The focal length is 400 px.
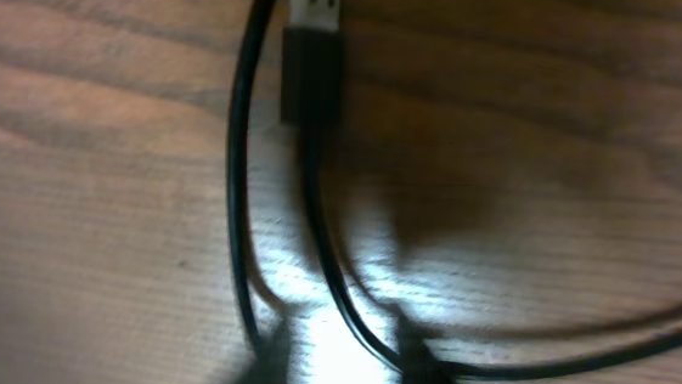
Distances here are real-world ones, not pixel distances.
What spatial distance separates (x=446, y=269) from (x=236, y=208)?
6.0 cm

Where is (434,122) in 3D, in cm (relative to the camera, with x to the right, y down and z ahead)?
(2.3, -1.7, 9.6)

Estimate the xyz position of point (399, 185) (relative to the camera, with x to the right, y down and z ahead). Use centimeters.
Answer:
(1.5, -0.2, 10.2)

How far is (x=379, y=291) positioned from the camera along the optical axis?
111mm

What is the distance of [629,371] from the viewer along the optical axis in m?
0.108

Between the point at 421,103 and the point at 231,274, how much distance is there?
7.2 cm

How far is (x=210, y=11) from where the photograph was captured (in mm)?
96

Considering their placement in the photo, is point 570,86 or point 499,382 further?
point 499,382

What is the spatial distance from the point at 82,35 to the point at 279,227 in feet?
0.236

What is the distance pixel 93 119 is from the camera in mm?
108

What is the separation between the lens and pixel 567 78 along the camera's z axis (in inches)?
3.55

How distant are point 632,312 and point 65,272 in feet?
0.546

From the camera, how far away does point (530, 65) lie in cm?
9.0

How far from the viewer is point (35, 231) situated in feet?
0.396

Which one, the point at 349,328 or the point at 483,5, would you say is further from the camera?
the point at 349,328

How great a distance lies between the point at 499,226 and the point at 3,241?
15.1cm

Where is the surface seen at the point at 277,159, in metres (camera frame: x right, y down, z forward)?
(-0.017, -0.008, 0.104)

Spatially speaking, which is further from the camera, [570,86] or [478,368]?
[478,368]

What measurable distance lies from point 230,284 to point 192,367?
0.035 m

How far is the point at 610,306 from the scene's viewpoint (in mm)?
103

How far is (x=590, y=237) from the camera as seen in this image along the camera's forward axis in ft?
0.325
